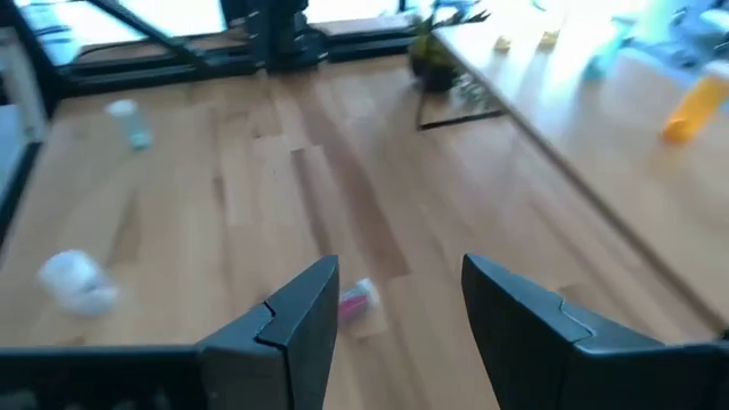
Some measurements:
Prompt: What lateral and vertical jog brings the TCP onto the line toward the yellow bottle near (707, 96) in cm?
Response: right 24.5; up 3.5

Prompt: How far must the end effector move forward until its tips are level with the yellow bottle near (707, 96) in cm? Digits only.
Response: 19.6

